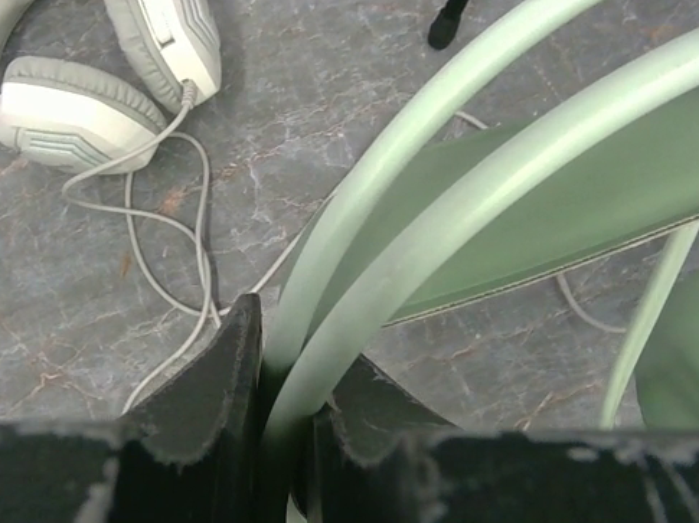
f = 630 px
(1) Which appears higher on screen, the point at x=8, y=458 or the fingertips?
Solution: the fingertips
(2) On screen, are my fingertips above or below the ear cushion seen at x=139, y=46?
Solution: below
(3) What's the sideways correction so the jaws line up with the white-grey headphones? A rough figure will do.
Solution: 13 centimetres left
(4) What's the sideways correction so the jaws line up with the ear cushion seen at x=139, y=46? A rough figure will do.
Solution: 9 centimetres left
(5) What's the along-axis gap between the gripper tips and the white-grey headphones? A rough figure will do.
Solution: ~21 centimetres
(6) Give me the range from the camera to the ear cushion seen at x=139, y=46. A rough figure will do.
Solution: ~37 centimetres
